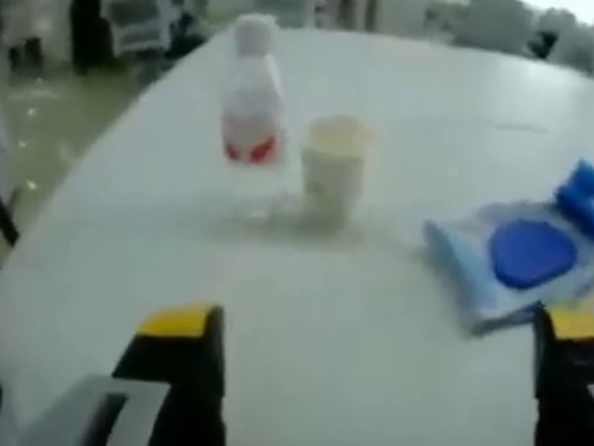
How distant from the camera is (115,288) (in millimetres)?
256

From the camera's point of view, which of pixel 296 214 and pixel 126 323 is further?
pixel 296 214

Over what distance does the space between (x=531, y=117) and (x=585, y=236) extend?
1.211 ft

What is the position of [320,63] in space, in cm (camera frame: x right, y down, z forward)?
(4.0, -33.2, 66.7)

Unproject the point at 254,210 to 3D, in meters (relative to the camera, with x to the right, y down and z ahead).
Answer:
(-0.041, -0.011, 0.328)

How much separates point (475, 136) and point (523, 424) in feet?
1.356

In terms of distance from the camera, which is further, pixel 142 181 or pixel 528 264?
pixel 142 181

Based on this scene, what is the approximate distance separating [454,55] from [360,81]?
443 millimetres

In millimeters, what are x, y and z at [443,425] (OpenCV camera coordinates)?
(82, 133, 177)

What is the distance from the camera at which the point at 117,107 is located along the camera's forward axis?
2.164m

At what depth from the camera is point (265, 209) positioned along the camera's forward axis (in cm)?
33.1

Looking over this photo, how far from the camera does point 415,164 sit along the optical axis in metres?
0.390

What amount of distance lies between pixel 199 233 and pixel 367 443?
218mm

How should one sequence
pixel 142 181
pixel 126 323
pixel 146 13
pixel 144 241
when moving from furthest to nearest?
pixel 146 13
pixel 142 181
pixel 144 241
pixel 126 323

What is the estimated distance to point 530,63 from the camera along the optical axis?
884mm

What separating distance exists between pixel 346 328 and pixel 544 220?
24.2 centimetres

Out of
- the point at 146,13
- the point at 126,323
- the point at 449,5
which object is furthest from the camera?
the point at 449,5

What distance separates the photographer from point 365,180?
0.365m

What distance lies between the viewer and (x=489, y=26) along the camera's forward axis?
165.1 centimetres

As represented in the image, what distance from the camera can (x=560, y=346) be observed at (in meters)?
0.074

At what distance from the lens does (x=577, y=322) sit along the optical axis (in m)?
0.081

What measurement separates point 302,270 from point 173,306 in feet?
0.353

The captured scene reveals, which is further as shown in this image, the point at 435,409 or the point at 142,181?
the point at 142,181
